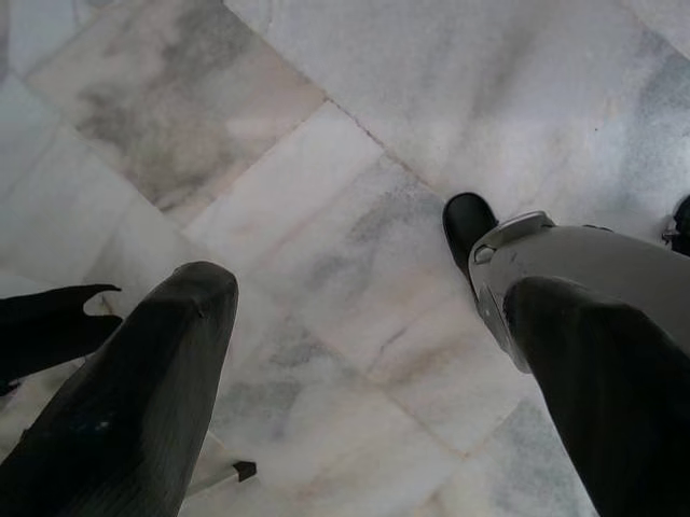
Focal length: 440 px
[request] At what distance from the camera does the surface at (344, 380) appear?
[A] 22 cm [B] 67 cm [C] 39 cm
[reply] B
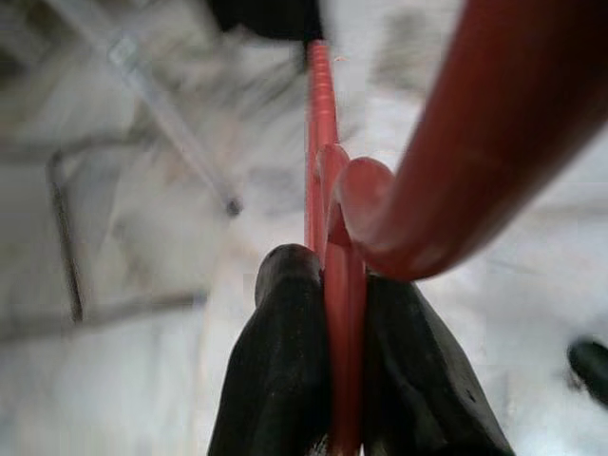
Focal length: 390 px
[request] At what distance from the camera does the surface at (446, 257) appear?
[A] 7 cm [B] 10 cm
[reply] A
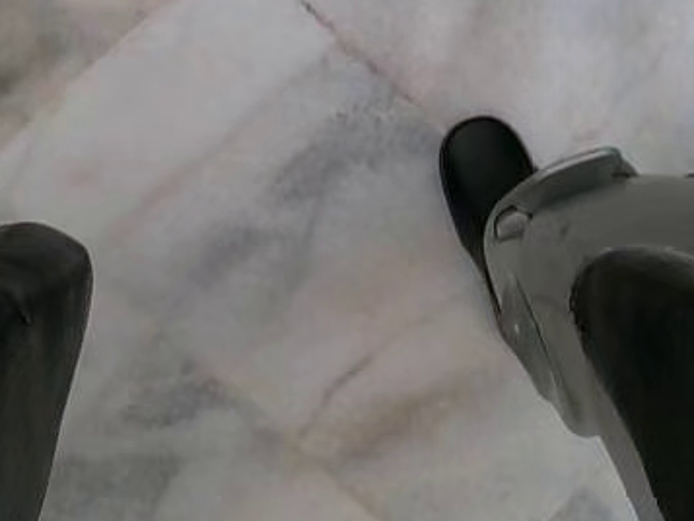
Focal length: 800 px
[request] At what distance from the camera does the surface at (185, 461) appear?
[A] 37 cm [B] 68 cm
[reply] B
